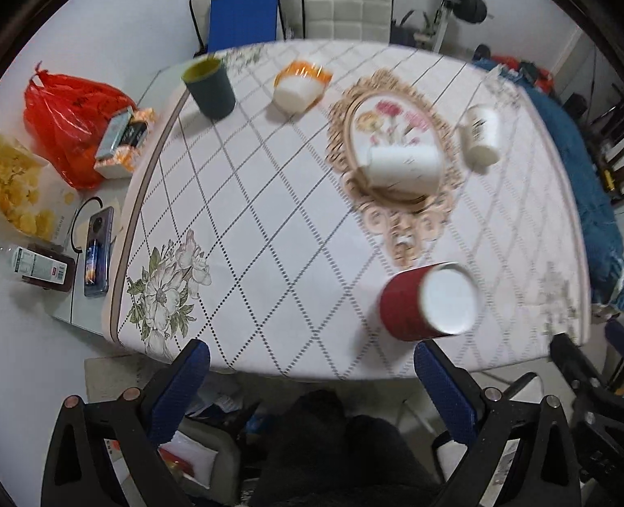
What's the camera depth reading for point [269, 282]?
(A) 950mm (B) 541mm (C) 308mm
(C)

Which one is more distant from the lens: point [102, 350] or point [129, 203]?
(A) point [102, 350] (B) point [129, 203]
(A)

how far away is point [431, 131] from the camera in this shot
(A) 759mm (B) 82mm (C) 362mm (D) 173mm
(C)

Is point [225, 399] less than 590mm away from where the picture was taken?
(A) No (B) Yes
(A)

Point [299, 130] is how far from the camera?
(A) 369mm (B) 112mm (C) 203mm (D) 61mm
(A)

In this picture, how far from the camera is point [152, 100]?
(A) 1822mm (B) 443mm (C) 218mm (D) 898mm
(B)

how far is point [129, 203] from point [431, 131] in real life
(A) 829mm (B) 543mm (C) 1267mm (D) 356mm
(B)

